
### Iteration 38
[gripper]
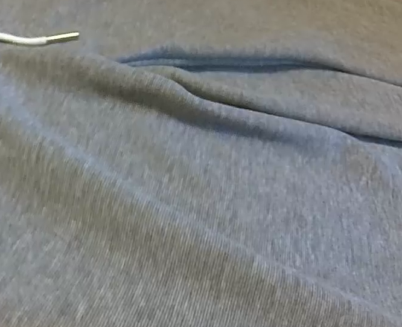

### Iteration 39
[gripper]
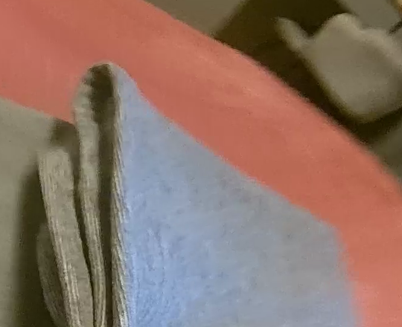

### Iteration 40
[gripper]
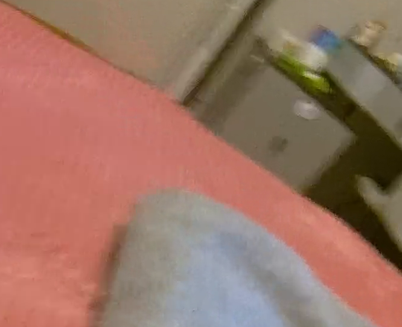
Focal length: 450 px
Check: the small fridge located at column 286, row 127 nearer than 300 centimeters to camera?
Yes.
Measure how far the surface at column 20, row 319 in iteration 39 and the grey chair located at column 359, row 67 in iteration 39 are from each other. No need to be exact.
The distance is about 139 centimeters.
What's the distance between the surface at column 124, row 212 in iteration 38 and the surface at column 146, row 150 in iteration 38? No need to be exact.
Approximately 5 centimeters.
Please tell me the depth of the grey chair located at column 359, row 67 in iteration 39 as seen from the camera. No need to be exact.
Depth: 137 centimeters.
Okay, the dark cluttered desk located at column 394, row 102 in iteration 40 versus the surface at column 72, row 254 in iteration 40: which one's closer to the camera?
The surface at column 72, row 254 in iteration 40 is nearer the lens.
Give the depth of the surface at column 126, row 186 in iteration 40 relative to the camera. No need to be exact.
Roughly 36 centimeters from the viewpoint.
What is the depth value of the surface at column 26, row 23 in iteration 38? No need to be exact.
33 centimeters, roughly.
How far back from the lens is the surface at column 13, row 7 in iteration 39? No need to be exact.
31 centimeters or so.
